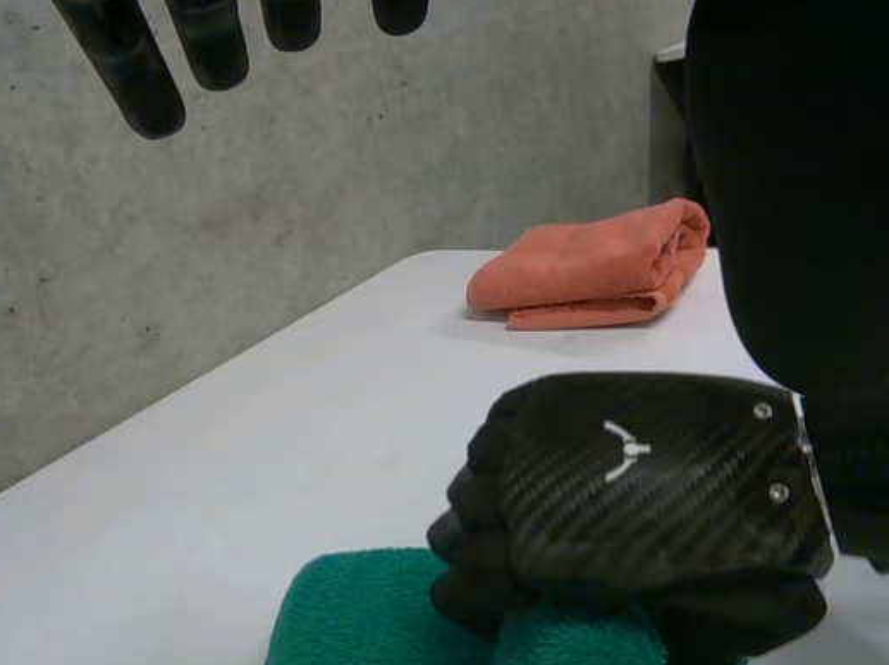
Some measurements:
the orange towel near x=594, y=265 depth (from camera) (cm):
62
